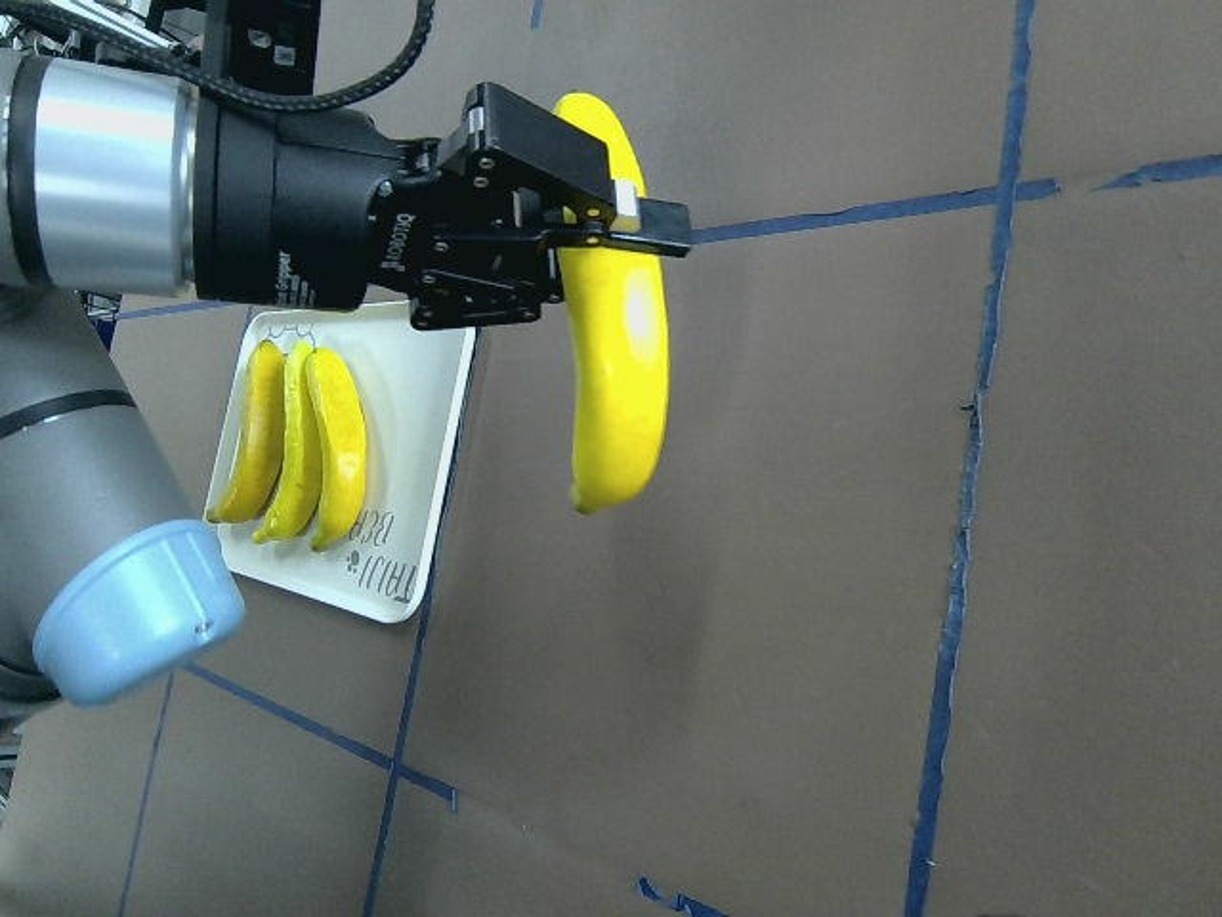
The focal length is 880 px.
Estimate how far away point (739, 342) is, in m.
0.538
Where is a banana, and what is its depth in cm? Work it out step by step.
Position in the image: (260, 440)
Edge pixels: (234, 522), (280, 355)
Size in pixels = √((280 − 234)² + (522 − 355)²) = 173 px
True size ≈ 17.1 cm
Distance = focal length × true size / size in pixels = 880 × 17.1 / 173 = 87.0 cm
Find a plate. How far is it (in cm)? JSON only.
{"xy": [413, 373], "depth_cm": 75.4}
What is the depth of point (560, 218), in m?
0.297
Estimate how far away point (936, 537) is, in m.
0.437
